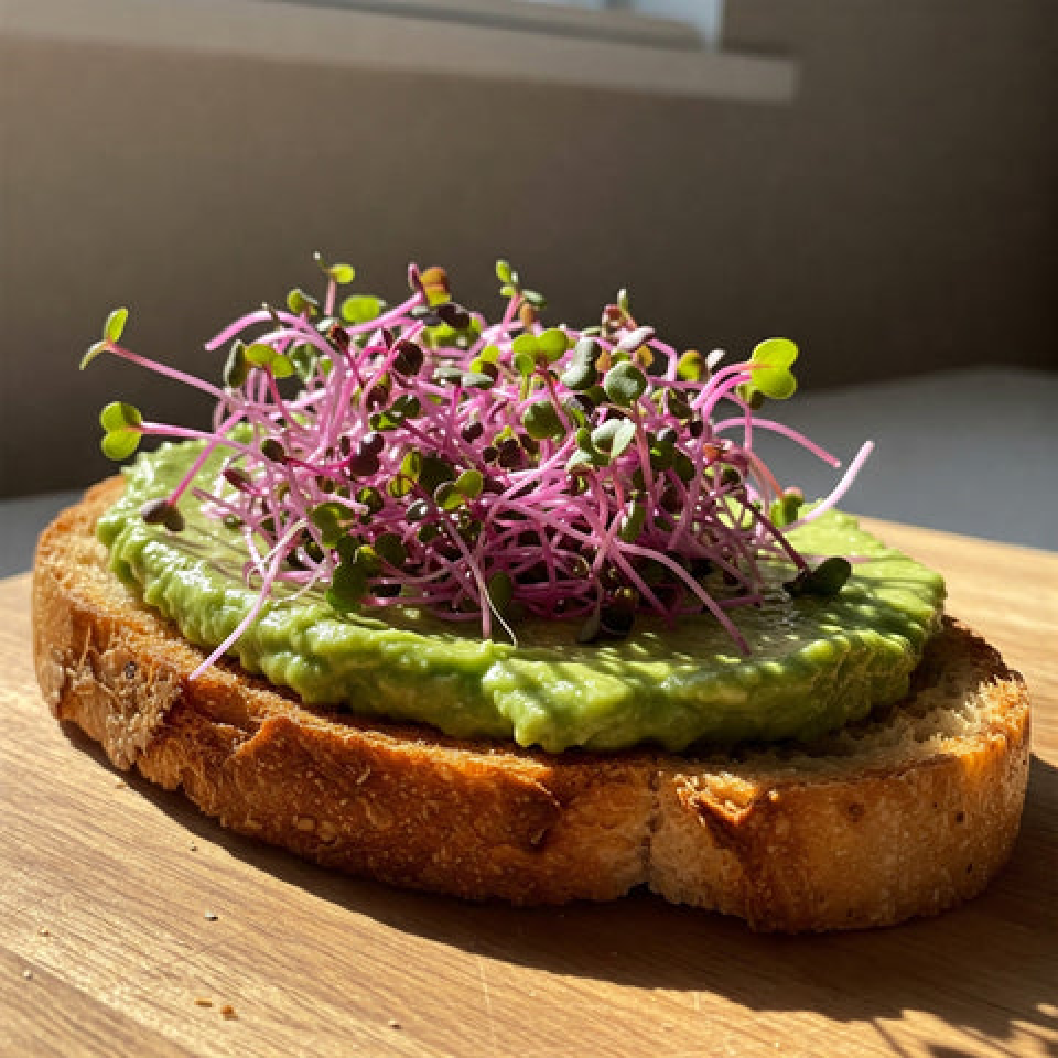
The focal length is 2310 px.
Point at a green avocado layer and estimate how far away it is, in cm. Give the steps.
Position in the image: (549, 662)
Endpoints: (120, 576), (907, 675)
Size in pixels = sqrt((907 - 120)^2 + (675 - 576)^2) = 793 px
True size ≈ 10.7 cm
Depth = focal length * true size / size in pixels = 2310 * 10.7 / 793 = 31.2 cm
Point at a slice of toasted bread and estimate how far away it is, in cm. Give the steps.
Position in the image: (536, 805)
Endpoints: (51, 699), (1012, 840)
Size in pixels = sqrt((1012 - 51)^2 + (840 - 699)^2) = 971 px
True size ≈ 12.9 cm
Depth = focal length * true size / size in pixels = 2310 * 12.9 / 971 = 30.7 cm
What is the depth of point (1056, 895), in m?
0.31
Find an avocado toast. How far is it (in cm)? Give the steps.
Position in the image: (530, 638)
Endpoints: (80, 505), (1023, 761)
Size in pixels = sqrt((1023 - 80)^2 + (761 - 505)^2) = 977 px
True size ≈ 13.6 cm
Depth = focal length * true size / size in pixels = 2310 * 13.6 / 977 = 32.2 cm
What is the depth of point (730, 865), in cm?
30.1
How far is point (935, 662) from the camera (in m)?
0.35
